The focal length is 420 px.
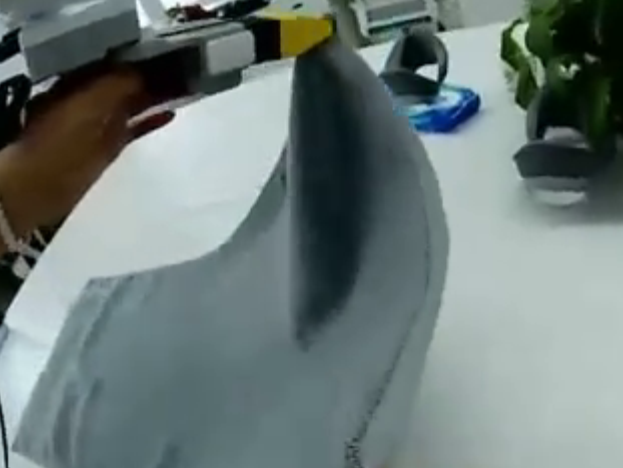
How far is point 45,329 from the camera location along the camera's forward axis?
2.214ft

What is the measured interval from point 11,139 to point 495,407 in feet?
1.26

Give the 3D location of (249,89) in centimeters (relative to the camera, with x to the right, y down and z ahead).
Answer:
(-17.9, -41.5, 115.1)

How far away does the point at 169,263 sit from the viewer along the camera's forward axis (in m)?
0.64

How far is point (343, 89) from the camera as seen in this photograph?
0.738 ft

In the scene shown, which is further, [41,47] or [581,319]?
[581,319]

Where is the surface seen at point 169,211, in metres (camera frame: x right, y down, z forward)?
(-0.268, -0.049, 0.773)

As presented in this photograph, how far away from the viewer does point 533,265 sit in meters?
0.38

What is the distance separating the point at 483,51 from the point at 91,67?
851mm

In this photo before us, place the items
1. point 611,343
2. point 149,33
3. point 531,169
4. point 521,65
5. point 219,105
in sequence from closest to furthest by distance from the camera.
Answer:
1. point 149,33
2. point 611,343
3. point 531,169
4. point 521,65
5. point 219,105

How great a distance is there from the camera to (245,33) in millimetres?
213

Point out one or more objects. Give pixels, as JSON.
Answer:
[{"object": "towel", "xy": [267, 309]}]

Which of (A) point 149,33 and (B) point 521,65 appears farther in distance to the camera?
(B) point 521,65

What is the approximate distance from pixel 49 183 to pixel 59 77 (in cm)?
5.7

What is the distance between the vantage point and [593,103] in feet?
1.15

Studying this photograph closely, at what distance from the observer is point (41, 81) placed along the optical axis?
17.9 centimetres

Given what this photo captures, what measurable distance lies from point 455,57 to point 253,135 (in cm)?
46.7

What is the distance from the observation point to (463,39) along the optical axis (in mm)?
913
